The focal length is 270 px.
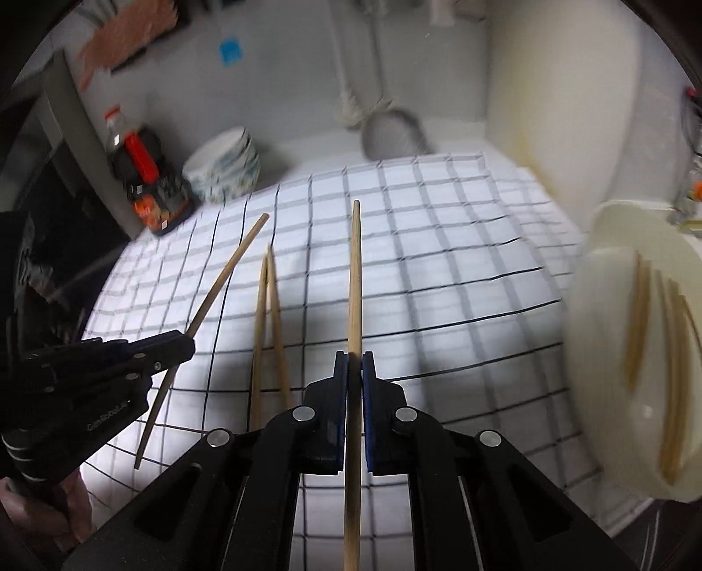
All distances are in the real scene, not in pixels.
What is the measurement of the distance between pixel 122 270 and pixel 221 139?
0.289 metres

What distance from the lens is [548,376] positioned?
0.543ft

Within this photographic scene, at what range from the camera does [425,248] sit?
262 mm

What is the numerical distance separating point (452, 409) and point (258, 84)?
0.490 metres

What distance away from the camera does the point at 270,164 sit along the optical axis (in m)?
0.421

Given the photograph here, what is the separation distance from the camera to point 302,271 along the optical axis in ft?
0.896

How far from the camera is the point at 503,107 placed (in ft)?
1.001

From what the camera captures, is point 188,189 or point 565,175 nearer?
point 565,175

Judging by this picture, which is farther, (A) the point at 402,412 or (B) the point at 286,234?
(B) the point at 286,234

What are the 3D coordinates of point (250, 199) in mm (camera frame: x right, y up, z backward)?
(-146, 143, -348)

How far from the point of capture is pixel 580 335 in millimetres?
156

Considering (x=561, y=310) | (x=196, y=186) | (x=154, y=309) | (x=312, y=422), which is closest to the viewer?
(x=312, y=422)

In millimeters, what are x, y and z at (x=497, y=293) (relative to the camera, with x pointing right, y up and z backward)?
(130, 5, -217)

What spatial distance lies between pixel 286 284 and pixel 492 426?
22.6 cm

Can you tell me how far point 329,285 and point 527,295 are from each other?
18.7 centimetres

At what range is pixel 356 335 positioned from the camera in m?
0.134

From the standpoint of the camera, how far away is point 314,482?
0.157 metres

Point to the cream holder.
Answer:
(613, 350)
